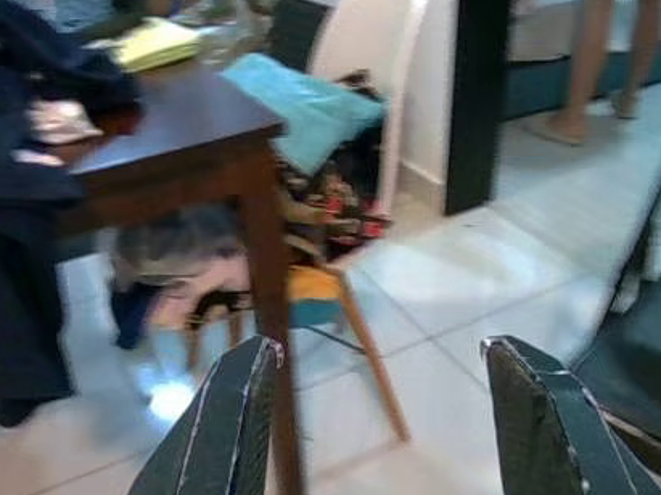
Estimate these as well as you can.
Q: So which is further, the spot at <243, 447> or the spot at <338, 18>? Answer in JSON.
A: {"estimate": "spot at <338, 18>"}
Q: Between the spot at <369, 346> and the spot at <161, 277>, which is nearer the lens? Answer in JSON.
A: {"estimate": "spot at <161, 277>"}
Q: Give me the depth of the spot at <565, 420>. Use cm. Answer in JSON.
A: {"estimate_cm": 8.2}
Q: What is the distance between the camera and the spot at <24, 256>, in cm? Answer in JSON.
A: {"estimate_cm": 61.3}
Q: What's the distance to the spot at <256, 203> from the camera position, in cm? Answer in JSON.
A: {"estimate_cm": 78.0}
